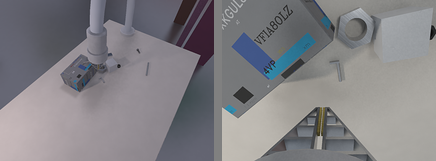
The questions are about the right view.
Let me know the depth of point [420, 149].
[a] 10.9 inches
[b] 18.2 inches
a
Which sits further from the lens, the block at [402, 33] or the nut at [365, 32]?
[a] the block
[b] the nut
b
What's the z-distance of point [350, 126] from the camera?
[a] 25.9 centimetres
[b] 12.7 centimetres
a
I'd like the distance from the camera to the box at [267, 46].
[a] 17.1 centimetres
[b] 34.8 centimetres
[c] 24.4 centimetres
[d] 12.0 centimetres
d
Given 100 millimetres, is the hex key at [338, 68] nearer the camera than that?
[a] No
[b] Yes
a
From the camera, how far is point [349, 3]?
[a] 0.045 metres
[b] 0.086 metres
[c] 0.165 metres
c
